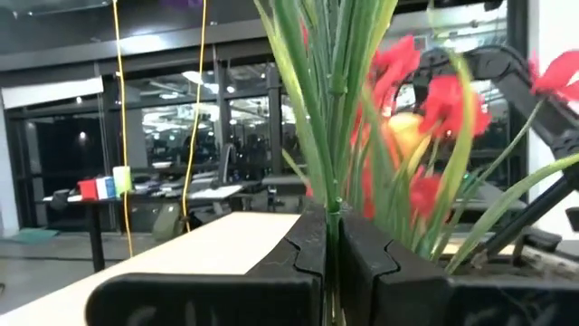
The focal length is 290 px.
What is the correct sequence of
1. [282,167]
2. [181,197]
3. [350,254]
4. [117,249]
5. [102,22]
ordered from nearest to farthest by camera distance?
[350,254]
[282,167]
[181,197]
[117,249]
[102,22]

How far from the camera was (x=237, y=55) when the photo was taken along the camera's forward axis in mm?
3294

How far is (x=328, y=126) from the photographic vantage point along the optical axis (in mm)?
93

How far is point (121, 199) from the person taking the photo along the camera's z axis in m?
1.975

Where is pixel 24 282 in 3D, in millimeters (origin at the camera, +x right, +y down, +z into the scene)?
(-2309, 1002, 2507)

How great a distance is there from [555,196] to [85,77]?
13.651ft

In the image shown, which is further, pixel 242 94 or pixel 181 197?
pixel 242 94

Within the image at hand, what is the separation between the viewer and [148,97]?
3.467 meters

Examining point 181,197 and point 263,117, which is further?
point 263,117

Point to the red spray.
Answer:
[425, 108]

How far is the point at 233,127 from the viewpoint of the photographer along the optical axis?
341.7cm

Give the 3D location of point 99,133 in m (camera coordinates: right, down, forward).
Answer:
(-2.298, -0.387, 3.471)

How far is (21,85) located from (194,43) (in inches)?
85.62

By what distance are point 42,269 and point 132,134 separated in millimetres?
1615

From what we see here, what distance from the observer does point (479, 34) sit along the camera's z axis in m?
3.019

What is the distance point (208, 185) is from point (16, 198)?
10.173 feet

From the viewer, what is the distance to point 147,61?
330.6 cm

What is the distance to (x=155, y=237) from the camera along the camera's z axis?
9.919ft
